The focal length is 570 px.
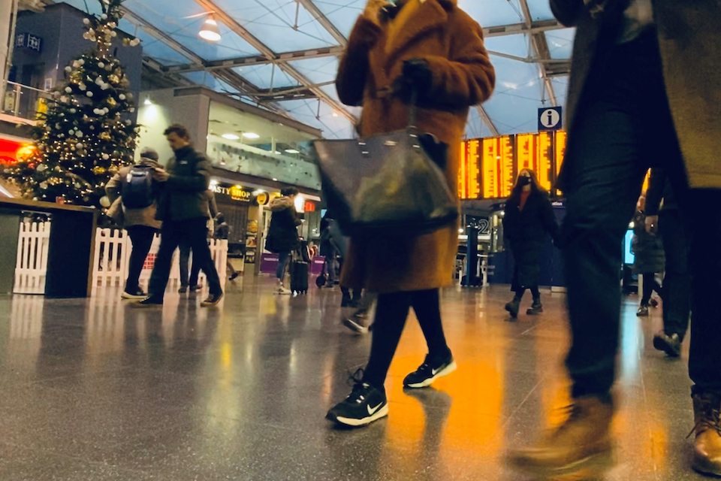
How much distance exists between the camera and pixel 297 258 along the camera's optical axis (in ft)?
30.7

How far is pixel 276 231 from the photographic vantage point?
27.3 ft

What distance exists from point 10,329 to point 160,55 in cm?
1851

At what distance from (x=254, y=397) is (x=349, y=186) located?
37.3 inches

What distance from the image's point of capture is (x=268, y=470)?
4.57 ft

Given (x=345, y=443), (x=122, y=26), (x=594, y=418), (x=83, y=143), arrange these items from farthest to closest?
1. (x=122, y=26)
2. (x=83, y=143)
3. (x=345, y=443)
4. (x=594, y=418)

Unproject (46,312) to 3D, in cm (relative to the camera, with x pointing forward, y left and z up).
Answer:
(478, 263, -60)

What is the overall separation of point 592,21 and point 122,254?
28.0ft

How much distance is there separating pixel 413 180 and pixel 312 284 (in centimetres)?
1120

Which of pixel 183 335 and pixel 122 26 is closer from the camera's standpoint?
pixel 183 335

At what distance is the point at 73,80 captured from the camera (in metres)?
9.41

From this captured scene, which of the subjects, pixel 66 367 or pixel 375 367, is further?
pixel 66 367

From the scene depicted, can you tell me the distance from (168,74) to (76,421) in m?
21.6

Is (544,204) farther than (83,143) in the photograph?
No

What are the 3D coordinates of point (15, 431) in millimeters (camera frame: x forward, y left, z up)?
(1632, 985, -546)

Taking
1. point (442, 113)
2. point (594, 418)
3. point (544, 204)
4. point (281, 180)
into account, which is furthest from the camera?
point (281, 180)

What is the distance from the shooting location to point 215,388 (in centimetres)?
226

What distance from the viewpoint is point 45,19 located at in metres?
17.1

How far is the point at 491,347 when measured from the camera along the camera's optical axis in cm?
373

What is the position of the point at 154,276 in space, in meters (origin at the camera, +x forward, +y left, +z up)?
(5.54, 2.00, -0.35)

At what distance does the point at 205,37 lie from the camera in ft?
46.9

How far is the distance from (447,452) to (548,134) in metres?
9.65

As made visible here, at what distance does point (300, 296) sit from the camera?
8148 millimetres
